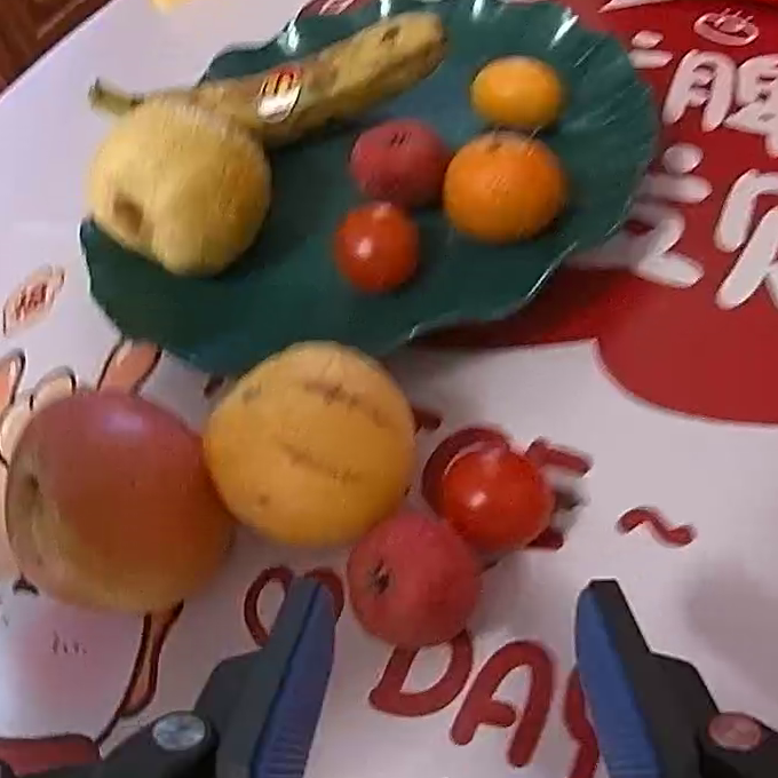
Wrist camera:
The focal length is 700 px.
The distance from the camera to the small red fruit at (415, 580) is 6.2 inches.
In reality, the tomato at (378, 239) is 1.1 inches wide.
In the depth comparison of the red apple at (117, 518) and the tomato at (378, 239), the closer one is the red apple.
